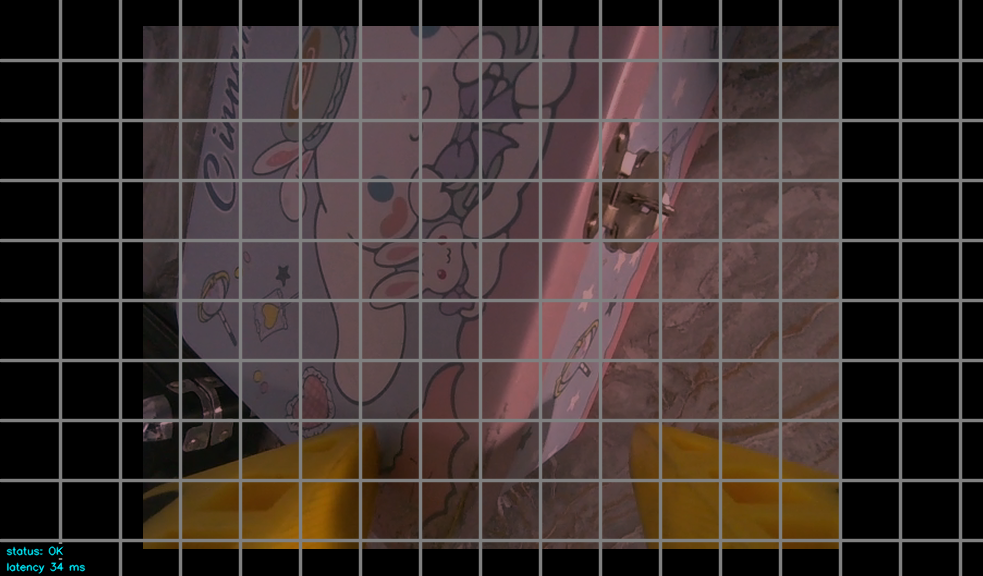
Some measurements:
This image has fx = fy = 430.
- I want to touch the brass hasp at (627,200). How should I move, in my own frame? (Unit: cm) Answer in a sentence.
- The gripper-frame move from the fingertips to the brass hasp at (627,200) is 2.5 cm right, 5.0 cm up and 1.7 cm forward.
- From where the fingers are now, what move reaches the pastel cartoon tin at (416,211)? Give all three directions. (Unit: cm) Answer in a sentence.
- Measured from the fingertips in the gripper frame, the pastel cartoon tin at (416,211) lies 1.8 cm left, 4.8 cm up and 1.6 cm forward.
